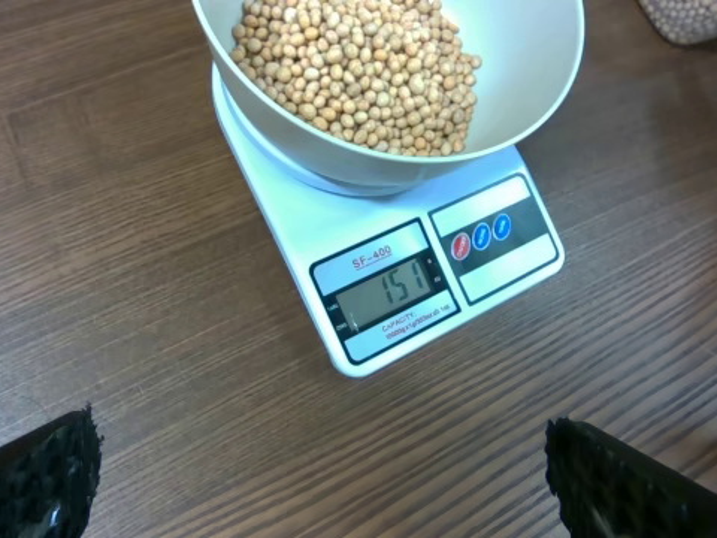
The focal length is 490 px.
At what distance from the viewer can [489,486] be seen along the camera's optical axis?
0.26 m

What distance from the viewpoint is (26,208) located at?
23.3cm

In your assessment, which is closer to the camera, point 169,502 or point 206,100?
point 169,502

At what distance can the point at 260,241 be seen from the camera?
259 mm

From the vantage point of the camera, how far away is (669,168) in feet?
1.12

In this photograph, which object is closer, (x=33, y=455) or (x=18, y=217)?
(x=33, y=455)

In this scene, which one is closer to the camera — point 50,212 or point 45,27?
point 50,212

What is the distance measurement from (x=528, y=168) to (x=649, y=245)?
0.312ft

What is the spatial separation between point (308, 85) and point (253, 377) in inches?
5.61

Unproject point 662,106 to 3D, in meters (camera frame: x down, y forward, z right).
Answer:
(-0.116, 0.354, 0.217)

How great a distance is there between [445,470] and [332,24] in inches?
9.02

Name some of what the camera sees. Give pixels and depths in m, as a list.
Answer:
- scale [432, 284]: 0.259 m

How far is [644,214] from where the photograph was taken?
1.073 ft

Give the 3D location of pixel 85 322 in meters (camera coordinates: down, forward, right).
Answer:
(0.026, 0.228, -0.132)

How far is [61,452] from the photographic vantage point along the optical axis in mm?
81

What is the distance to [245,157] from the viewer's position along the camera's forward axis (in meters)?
0.25

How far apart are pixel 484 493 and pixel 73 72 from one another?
12.46 inches

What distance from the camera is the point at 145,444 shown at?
222 millimetres
